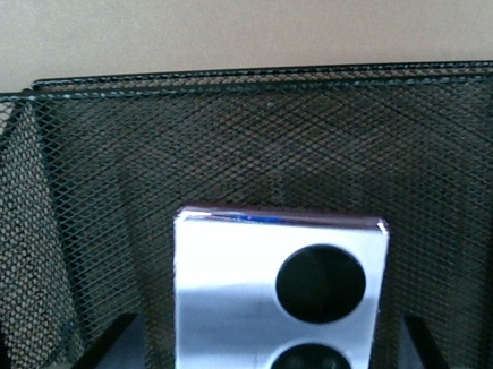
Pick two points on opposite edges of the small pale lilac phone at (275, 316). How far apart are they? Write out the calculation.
Real size: about 7.1 cm
Edge pixels: (175, 311), (375, 321)
Apparent size = sqrt((375 - 175)^2 + (321 - 311)^2) = 200 px
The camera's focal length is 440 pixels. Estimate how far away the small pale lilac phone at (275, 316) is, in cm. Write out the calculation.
Distance = focal length * real size / apparent size = 440 * 7.1 / 200 = 15.6 cm
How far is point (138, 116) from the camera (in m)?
0.219
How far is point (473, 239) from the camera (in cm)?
24.4
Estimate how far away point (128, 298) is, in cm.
24.9
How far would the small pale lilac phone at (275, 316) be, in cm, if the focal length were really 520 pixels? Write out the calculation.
Distance = focal length * real size / apparent size = 520 * 7.1 / 200 = 18.5 cm
